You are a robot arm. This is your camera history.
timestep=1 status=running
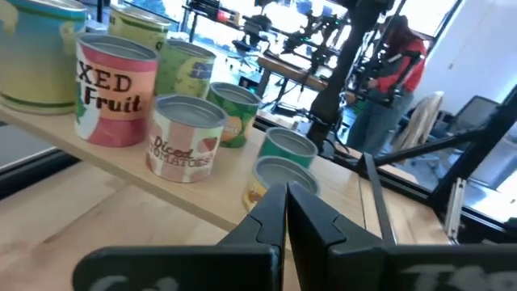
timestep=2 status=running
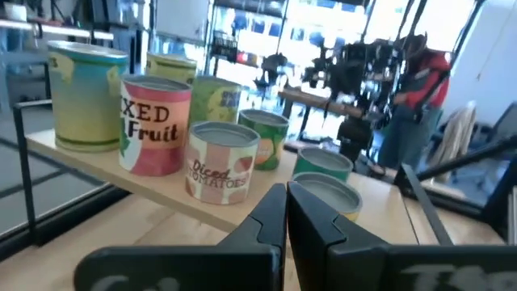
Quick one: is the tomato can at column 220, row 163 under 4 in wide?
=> Yes
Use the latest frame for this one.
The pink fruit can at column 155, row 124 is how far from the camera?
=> 9.2 in
